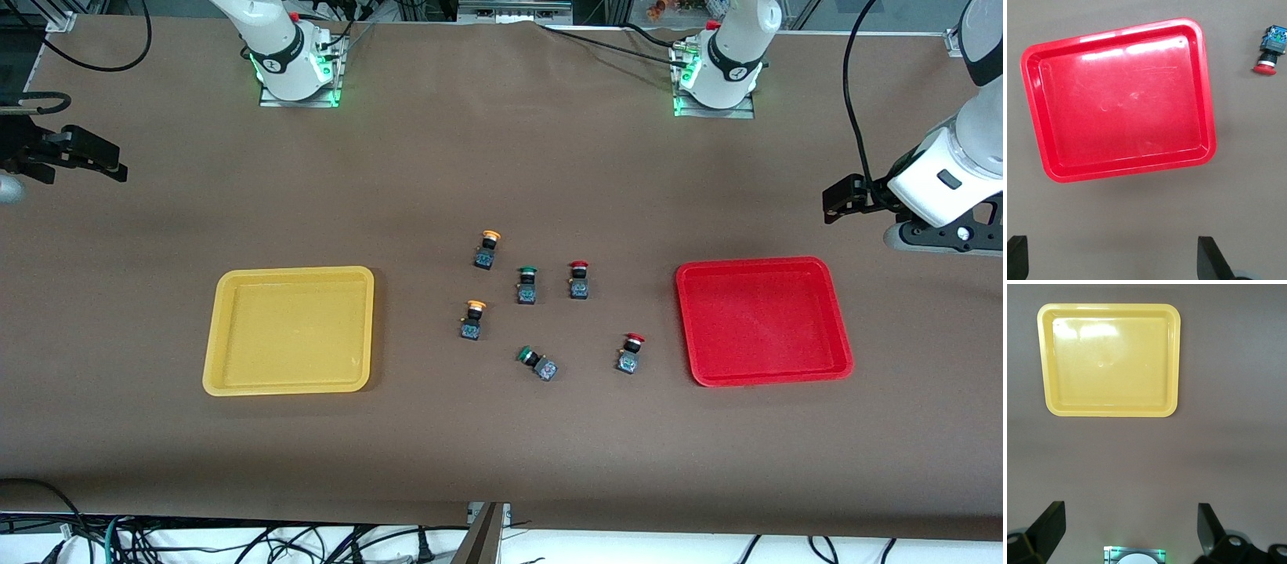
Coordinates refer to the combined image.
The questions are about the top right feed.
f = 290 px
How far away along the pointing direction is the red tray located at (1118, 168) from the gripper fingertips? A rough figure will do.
To be level with the red tray located at (1118, 168), the gripper must still advance 39 centimetres.

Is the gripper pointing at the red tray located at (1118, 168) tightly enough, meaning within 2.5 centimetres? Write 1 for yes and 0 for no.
0

